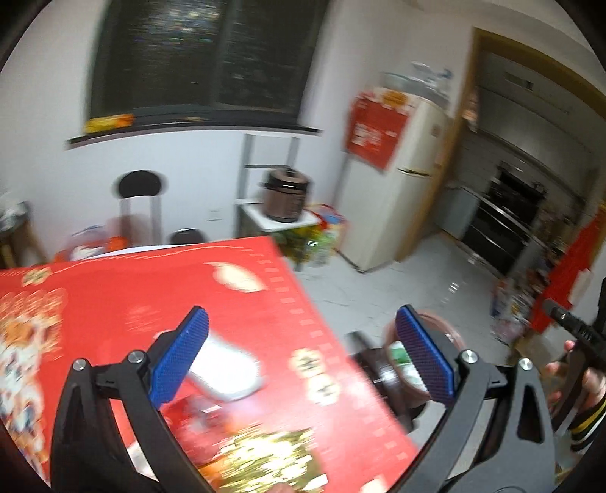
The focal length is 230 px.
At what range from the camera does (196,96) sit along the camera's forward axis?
3.353 ft

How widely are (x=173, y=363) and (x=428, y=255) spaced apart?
2.665 metres

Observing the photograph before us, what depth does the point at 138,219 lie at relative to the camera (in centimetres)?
110.2

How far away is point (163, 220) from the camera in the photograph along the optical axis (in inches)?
48.22

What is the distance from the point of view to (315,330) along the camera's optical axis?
0.425 meters

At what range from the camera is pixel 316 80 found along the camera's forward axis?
130.5 centimetres

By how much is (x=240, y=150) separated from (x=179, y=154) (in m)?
0.375

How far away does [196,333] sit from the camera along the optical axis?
9.5 centimetres

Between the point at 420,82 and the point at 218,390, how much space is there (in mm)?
1696

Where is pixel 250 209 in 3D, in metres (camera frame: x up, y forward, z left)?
(0.207, 1.376, 0.320)

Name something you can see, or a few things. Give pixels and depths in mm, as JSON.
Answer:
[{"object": "blurred white packet", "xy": [227, 376], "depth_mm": 289}, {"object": "red tablecloth", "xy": [114, 311], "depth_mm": 329}]

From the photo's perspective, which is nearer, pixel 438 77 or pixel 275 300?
pixel 275 300

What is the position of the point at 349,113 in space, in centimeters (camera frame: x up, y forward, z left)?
(100.1, 156.4, -35.4)

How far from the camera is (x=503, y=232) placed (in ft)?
7.114

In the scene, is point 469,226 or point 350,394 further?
point 469,226

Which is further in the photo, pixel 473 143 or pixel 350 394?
pixel 473 143

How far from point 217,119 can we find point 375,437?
1.466m

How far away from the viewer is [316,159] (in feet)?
5.479
